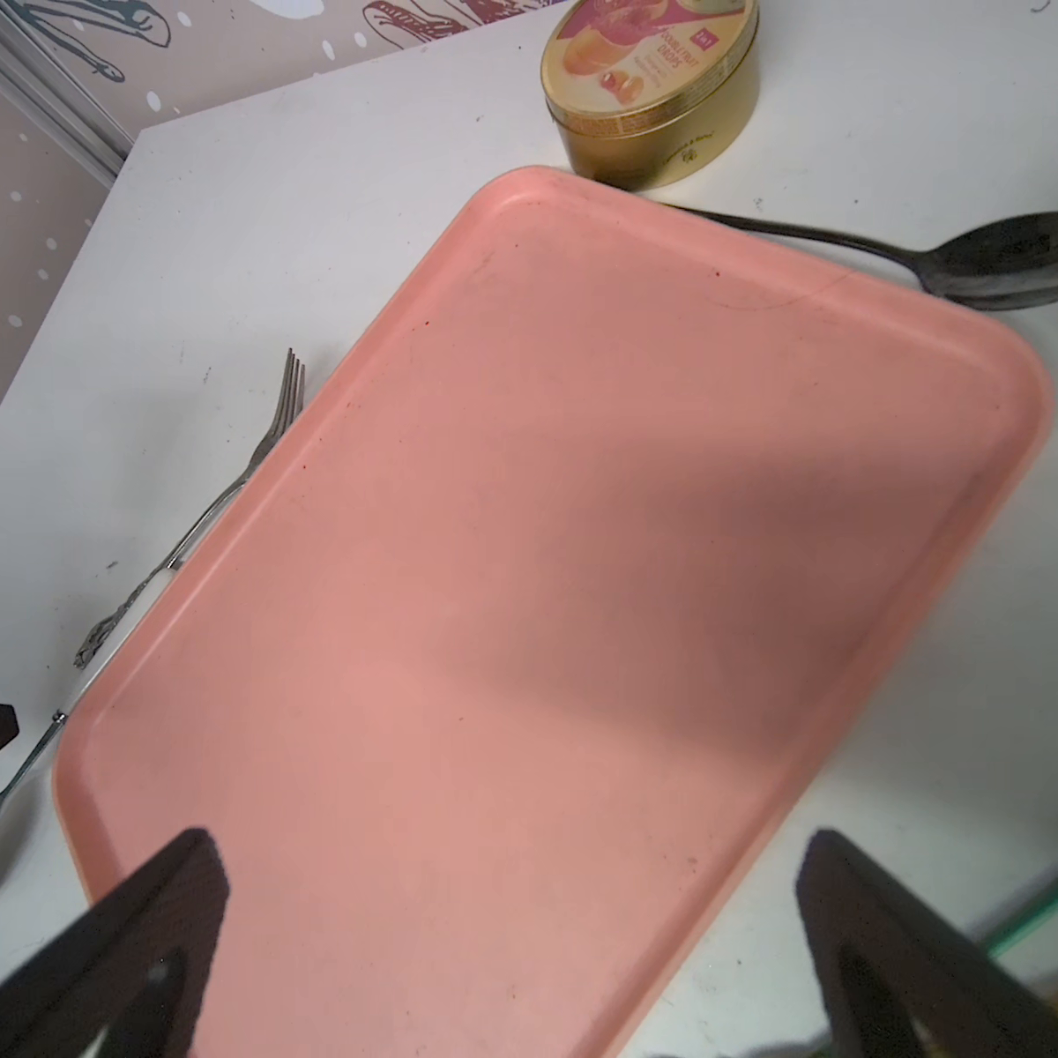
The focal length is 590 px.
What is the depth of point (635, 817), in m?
0.196
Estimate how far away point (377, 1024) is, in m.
0.205
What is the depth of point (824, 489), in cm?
21.0
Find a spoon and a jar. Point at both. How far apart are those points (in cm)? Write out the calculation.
Spoon: pixel (1026, 262), depth ≈ 20.6 cm
Jar: pixel (650, 71), depth ≈ 26.4 cm
Offset in the image plane ≈ 15.6 cm
Depth offset = 26.4 − 20.6 = 5.8 cm
Straight-line distance = √(offset in the image plane² + depth offset²) = √(15.6² + 5.8²) = 16.6 cm
